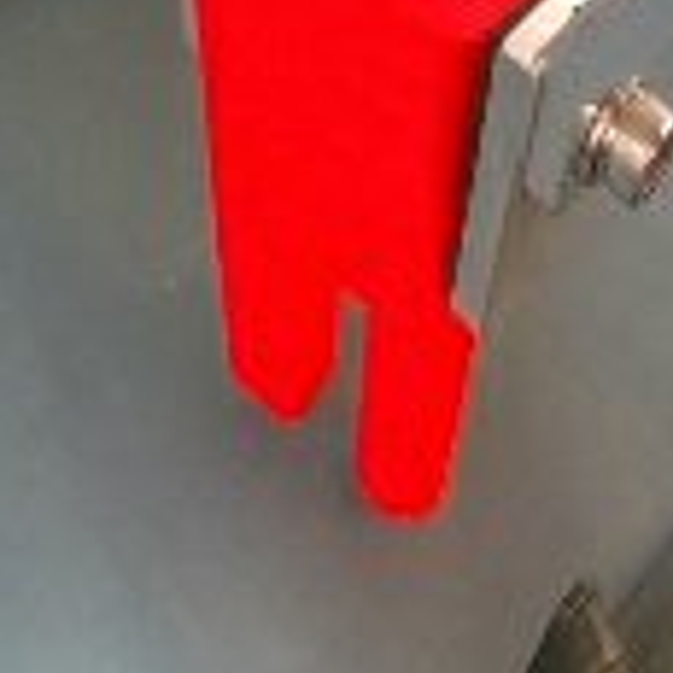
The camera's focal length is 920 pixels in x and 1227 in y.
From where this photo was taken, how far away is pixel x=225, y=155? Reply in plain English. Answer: That's 14.7 cm.
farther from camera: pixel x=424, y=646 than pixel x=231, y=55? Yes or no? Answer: Yes
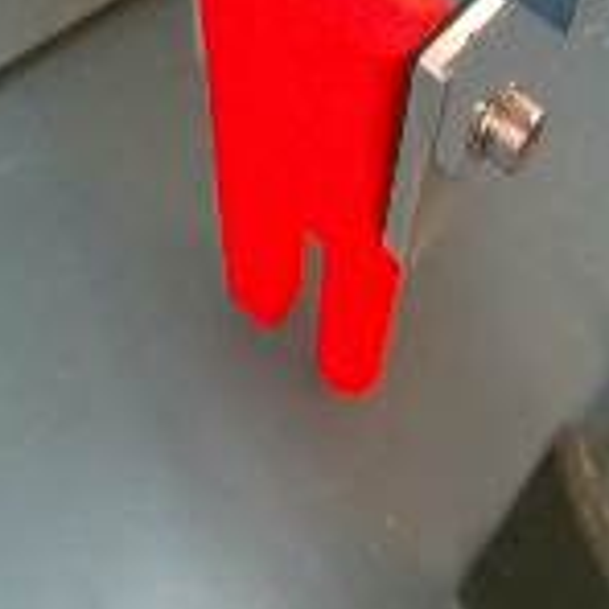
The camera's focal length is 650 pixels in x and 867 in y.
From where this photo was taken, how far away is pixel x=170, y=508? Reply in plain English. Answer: That's 18.1 cm.
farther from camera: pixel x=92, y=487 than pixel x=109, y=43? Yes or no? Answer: No
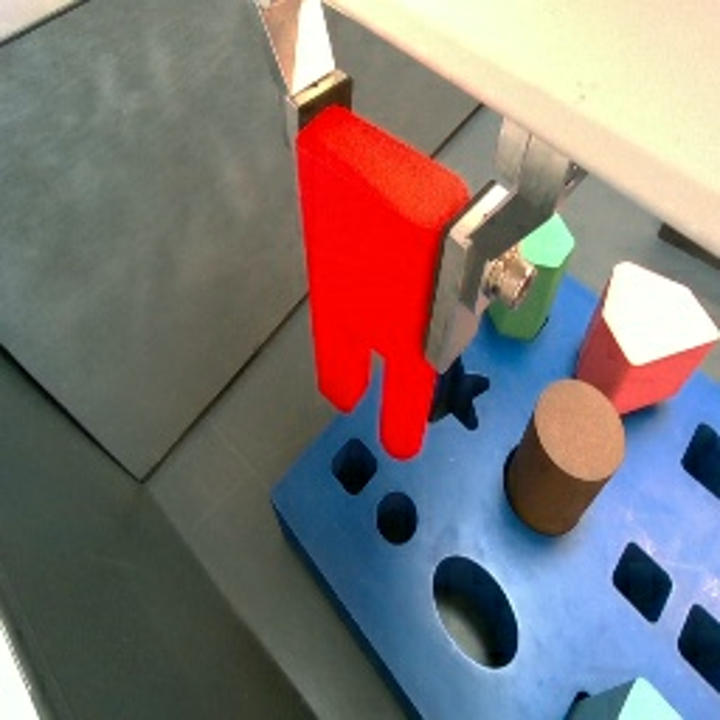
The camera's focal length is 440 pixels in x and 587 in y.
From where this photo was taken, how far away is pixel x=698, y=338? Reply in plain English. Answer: That's 22.0 cm.
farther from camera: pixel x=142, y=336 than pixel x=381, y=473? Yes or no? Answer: Yes
